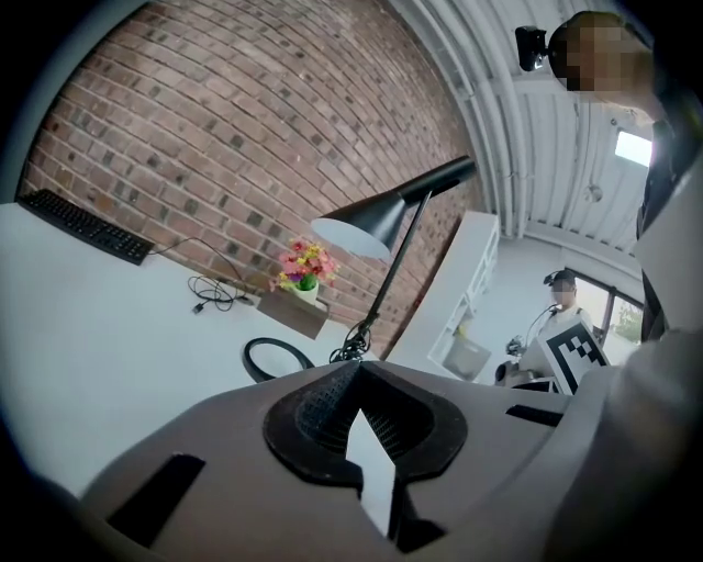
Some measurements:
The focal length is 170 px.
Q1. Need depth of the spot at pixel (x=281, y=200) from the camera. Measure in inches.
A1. 19.3 in

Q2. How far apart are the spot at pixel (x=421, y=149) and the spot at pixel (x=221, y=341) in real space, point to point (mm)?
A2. 1156 mm

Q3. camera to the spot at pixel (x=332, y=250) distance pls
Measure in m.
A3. 0.670 m

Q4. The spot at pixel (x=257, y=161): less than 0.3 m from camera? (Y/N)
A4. N

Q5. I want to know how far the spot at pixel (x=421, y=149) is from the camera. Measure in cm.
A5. 74.9 cm

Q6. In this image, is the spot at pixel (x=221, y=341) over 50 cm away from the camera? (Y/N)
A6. N

